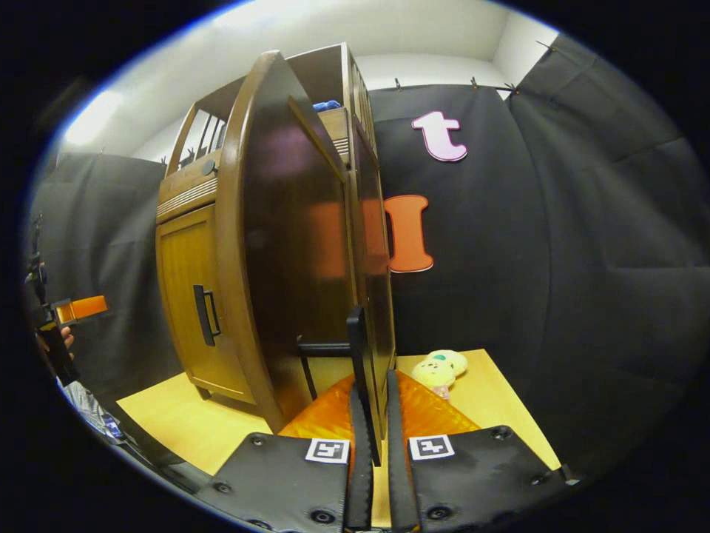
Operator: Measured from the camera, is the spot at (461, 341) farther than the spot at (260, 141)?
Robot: Yes.
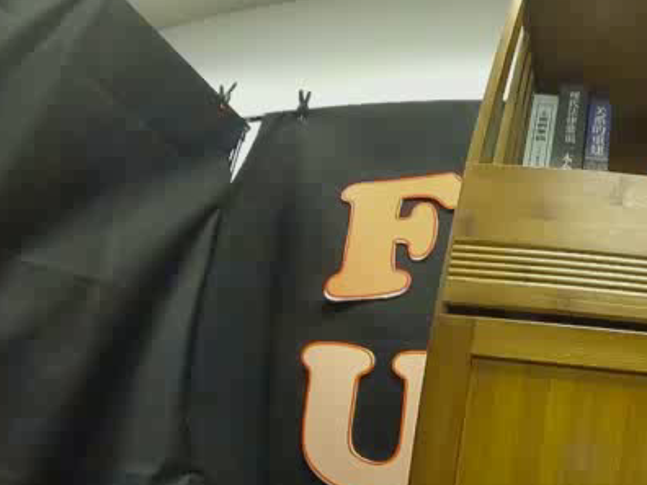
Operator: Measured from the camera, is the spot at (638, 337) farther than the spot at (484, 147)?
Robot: No.
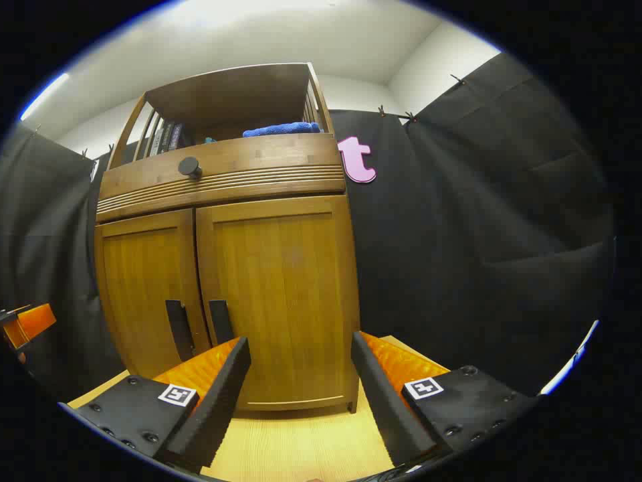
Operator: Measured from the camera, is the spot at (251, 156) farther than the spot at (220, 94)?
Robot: No.
